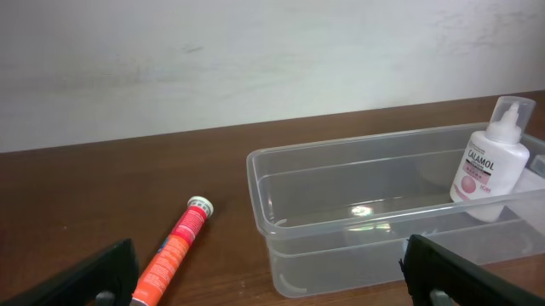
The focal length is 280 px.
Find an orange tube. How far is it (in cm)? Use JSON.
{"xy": [157, 274], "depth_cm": 26.4}
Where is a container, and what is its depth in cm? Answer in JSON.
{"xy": [349, 194], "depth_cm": 36.1}
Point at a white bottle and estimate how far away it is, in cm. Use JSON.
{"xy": [495, 158], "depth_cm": 30.1}
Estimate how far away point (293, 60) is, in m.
0.591
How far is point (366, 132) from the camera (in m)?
0.567
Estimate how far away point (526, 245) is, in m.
0.279
